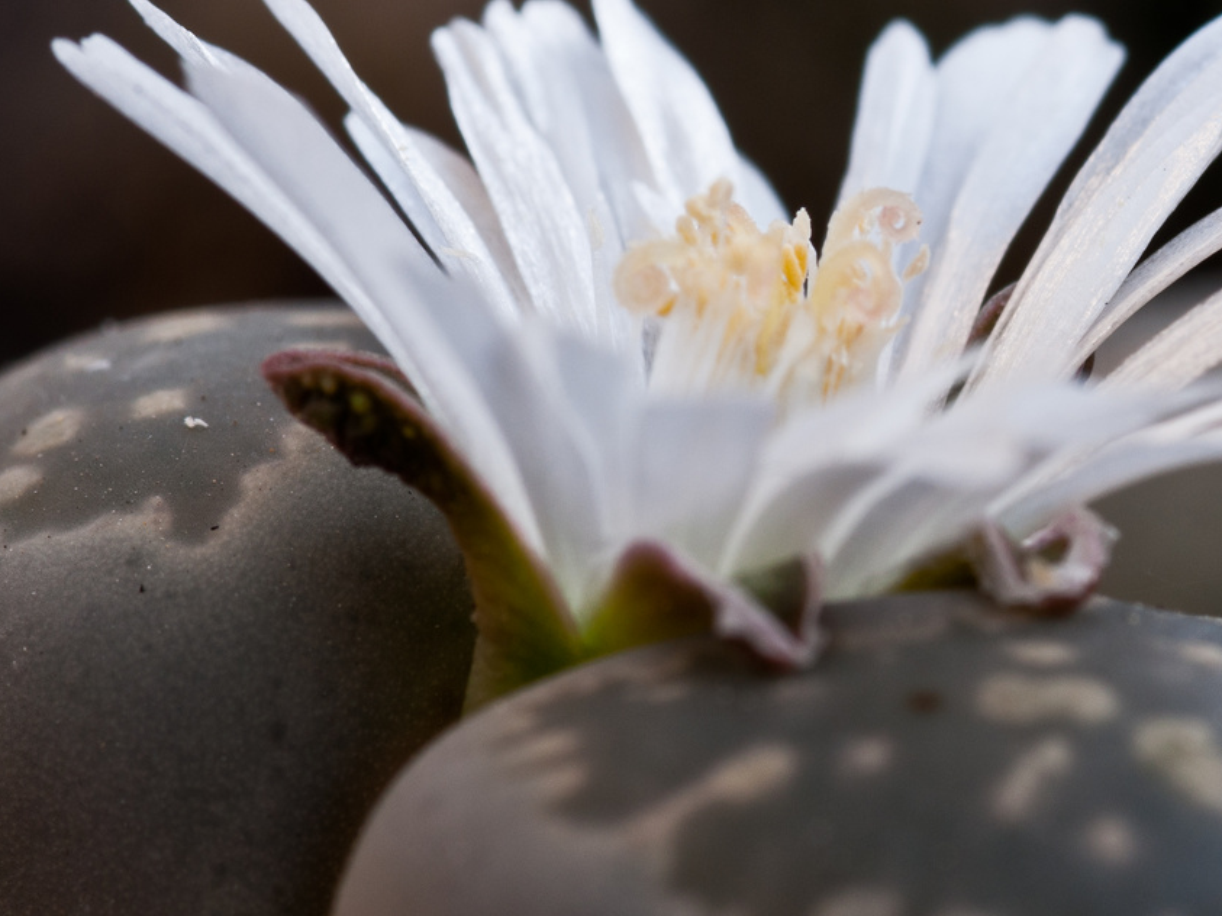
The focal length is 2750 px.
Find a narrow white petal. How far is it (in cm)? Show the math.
Pixel: (374, 261)
Opposite edges: (218, 54), (544, 544)
Size in the image = √((544 − 218)² + (544 − 54)²) = 589 px
Real size ≈ 1.1 cm
Distance from the camera = focal length × real size ÷ size in the image = 2750 × 1.1 ÷ 589 = 5.1 cm
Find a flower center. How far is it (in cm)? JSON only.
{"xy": [773, 296], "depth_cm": 6.1}
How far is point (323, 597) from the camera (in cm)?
5.9
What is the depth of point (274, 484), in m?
0.061
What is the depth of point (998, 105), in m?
0.068
